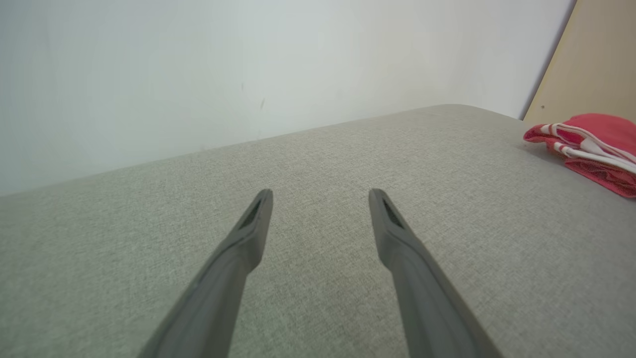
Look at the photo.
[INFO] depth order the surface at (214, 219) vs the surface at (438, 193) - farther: surface at (438, 193)
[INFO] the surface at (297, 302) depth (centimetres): 11.9
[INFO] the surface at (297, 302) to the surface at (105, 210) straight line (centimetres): 15.4
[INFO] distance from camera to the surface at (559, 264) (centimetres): 15.3
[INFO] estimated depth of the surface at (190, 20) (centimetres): 27.7
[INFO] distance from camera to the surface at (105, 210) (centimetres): 16.9
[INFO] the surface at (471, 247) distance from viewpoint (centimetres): 15.9
